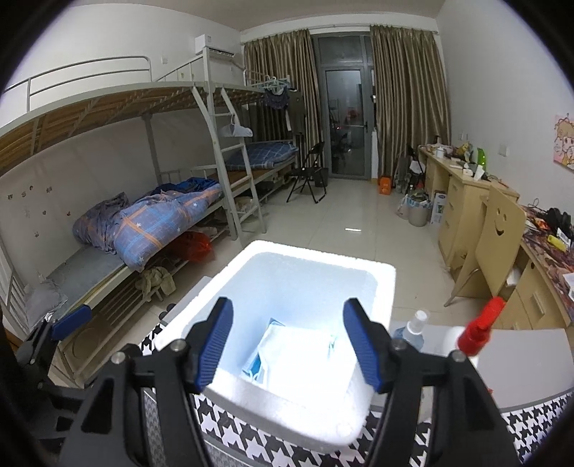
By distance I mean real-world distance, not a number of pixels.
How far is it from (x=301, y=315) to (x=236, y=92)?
2.50 m

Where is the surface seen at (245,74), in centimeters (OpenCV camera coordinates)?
(-72.6, -289.9, 289.0)

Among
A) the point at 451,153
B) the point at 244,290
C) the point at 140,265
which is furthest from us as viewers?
the point at 451,153

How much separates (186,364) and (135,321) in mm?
1671

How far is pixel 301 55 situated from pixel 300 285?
12.528 ft

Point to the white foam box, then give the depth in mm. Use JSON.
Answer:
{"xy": [384, 284], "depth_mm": 190}

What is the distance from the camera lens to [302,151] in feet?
11.23

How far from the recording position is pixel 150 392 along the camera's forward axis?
0.23m

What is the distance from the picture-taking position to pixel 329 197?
114.77 inches

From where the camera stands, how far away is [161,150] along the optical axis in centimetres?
206.2

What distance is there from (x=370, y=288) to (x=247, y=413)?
16.1cm

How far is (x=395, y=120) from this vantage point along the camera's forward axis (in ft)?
8.61

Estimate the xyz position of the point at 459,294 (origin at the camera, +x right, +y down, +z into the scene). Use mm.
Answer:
(1154, 334, 1120)

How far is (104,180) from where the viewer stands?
1495 millimetres

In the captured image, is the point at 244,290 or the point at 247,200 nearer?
the point at 244,290

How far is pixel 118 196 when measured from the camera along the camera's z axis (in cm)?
152.0

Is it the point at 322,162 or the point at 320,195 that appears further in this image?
the point at 322,162

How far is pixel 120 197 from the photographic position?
59.65 inches
